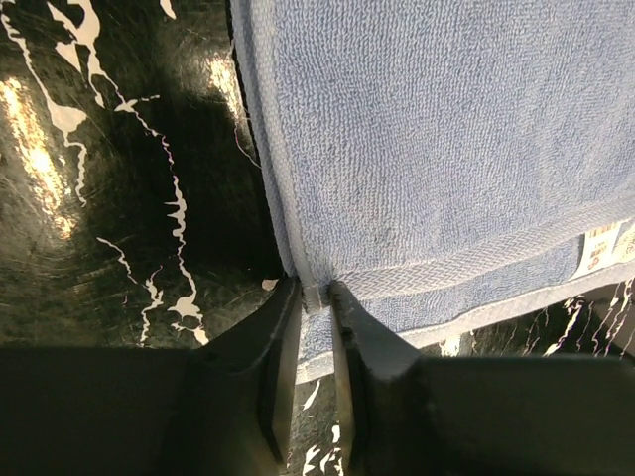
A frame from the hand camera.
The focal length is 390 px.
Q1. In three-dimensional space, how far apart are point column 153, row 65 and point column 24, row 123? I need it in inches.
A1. 1.4in.

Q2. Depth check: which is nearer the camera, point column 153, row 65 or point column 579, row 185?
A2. Point column 153, row 65.

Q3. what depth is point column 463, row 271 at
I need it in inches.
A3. 7.1in.

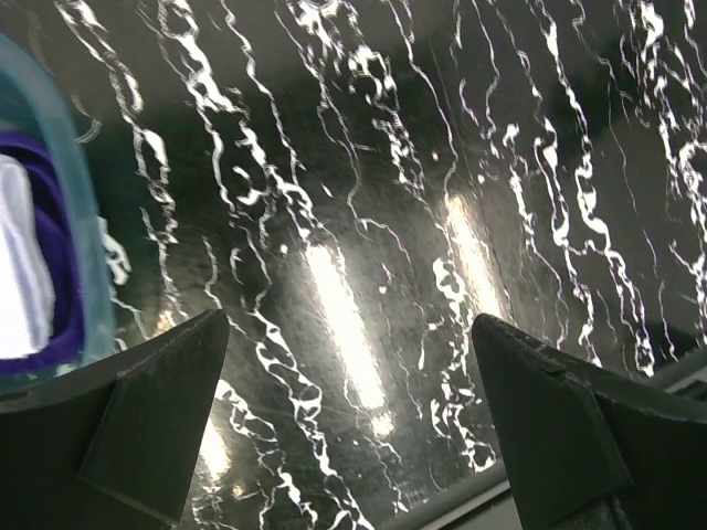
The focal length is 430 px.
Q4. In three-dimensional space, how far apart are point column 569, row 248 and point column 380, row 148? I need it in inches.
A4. 8.4in.

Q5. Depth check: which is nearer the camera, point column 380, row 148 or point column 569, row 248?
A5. Point column 380, row 148.

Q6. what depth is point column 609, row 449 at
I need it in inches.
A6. 2.8in.

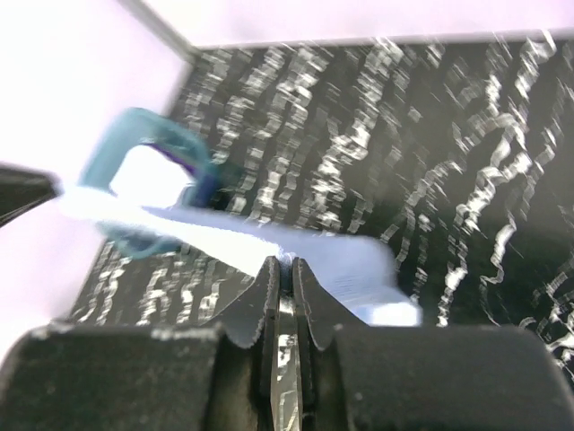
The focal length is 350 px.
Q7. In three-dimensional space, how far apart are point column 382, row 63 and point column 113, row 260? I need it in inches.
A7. 26.4in.

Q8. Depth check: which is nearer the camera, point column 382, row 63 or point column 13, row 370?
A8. Point column 13, row 370.

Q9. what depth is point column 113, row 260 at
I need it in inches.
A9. 30.2in.

